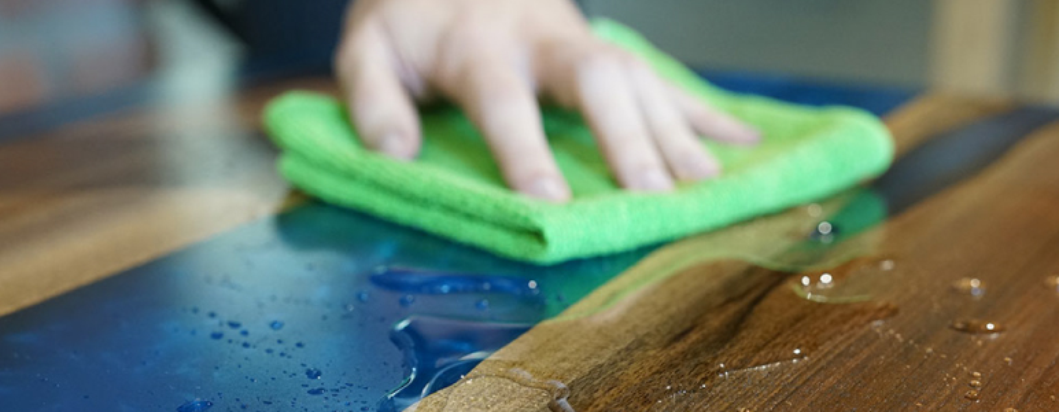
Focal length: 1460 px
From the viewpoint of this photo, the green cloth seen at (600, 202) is fifty-eight centimetres away.
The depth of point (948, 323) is fifty-one centimetres.
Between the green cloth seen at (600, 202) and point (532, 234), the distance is three centimetres.
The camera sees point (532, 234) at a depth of fifty-seven centimetres.
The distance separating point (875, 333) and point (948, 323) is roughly three centimetres.
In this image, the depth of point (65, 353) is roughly fifty-one centimetres.
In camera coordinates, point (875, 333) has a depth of fifty-one centimetres.
